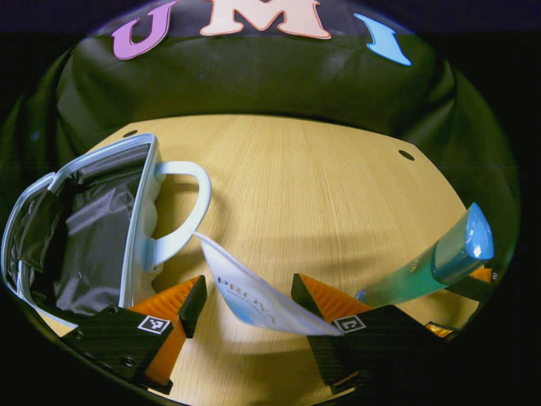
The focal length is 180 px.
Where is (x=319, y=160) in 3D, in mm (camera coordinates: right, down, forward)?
(92, -88, 319)

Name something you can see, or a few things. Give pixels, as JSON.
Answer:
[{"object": "tube", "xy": [258, 299]}]

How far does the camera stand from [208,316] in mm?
129

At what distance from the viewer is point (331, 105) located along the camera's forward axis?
1.409ft

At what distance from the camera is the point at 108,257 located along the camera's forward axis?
13.4 centimetres

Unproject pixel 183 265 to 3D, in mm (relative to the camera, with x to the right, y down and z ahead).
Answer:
(-88, 74, 160)

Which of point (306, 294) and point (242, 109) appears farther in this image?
point (242, 109)

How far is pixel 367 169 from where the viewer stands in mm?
317

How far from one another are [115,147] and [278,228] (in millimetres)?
301

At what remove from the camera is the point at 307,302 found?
9.6 centimetres

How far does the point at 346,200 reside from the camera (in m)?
0.248

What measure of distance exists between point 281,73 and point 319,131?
21.1cm

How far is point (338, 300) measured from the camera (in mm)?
89

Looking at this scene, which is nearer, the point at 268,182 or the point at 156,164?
the point at 156,164

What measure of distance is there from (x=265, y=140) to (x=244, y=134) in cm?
5.9

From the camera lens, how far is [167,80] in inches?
14.22

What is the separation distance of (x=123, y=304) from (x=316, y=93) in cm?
57.9

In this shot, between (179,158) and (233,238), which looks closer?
(233,238)
